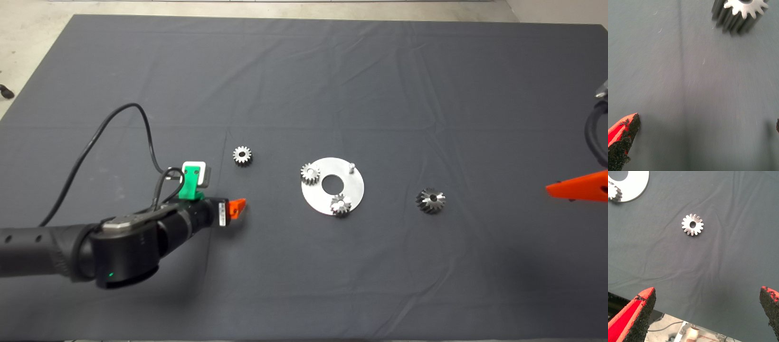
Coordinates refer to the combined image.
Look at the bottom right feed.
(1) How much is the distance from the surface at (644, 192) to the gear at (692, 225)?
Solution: approx. 13.9 centimeters
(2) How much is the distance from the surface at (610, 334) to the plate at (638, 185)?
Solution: approx. 34.0 centimeters
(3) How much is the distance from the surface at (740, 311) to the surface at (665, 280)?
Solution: approx. 23.0 centimeters
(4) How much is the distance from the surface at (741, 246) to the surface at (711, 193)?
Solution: approx. 15.7 centimeters
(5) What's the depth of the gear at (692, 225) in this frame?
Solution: approx. 33.0 centimeters
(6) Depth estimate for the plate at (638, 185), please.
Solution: approx. 31.9 centimeters
